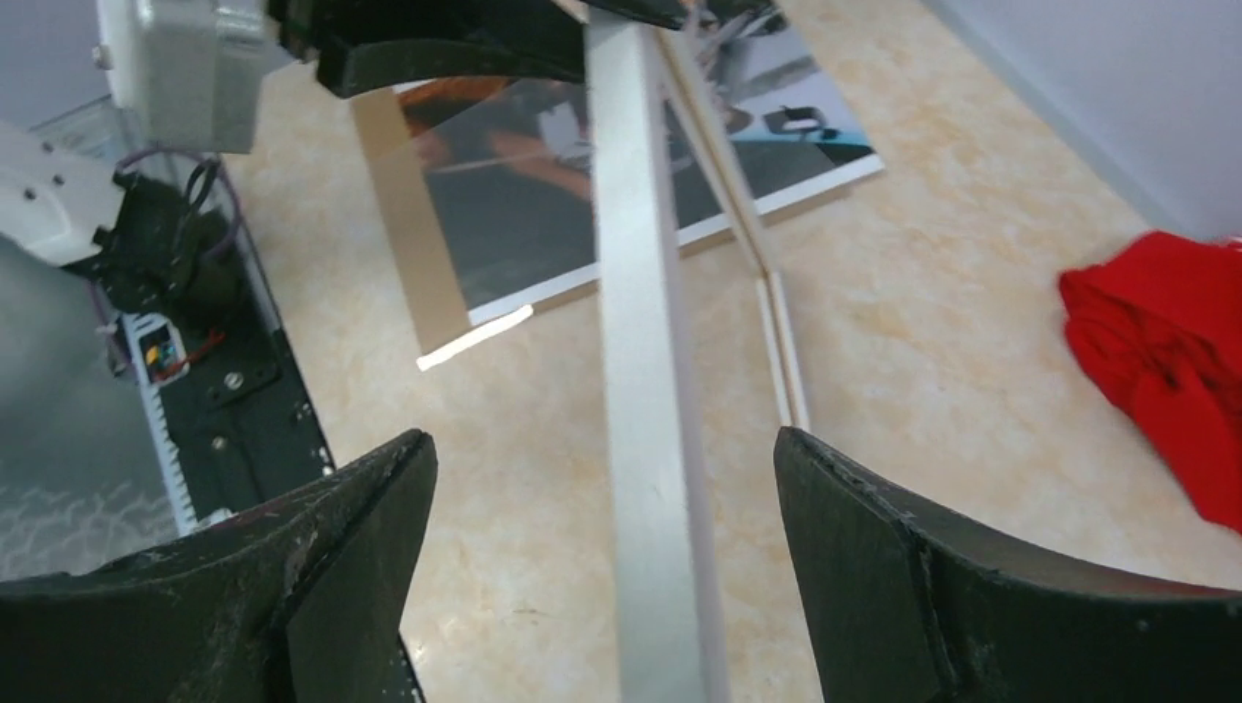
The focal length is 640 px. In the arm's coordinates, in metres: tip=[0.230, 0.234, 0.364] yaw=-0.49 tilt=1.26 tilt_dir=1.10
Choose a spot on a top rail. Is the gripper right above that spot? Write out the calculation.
Top rail: pixel (646, 368)
Spot straight below the gripper: (610, 465)
Error right in the image ≈ 0.010 m
Error up in the image ≈ 0.027 m
Image right, in the arm's axes = (cos(yaw), sin(yaw)) = (cos(-0.49), sin(-0.49)) = (0.882, -0.471)
Image up, in the arm's axes = (-sin(yaw), cos(yaw)) = (0.471, 0.882)
Move = error right * image right + error up * image up = 0.010 * (0.882, -0.471) + 0.027 * (0.471, 0.882) = (0.022, 0.019) m
New position = tip + move = (0.230, 0.234) + (0.022, 0.019) = (0.252, 0.253) m
Distance to move = sqrt(0.022^2 + 0.019^2) = 0.029 m
Lined up (within 0.02 m)? 0.029 >= 0.02, so no
